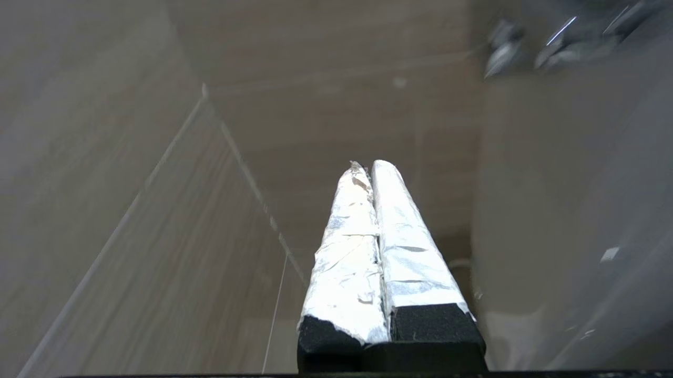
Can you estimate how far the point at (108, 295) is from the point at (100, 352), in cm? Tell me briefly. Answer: roughly 4.1 centimeters
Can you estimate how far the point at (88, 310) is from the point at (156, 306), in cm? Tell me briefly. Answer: roughly 7.6 centimeters
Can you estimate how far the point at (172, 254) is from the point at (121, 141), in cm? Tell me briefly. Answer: roughly 12.2 centimeters
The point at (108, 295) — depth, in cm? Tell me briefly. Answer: Estimated at 26.4 centimeters.
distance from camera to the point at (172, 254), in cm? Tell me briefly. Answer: Roughly 34.7 centimeters.
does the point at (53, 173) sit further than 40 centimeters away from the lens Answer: No.
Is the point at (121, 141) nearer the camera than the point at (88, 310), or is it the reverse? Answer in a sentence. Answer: The point at (88, 310) is nearer the lens.
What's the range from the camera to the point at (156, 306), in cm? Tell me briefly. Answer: 31.6 centimeters from the camera.
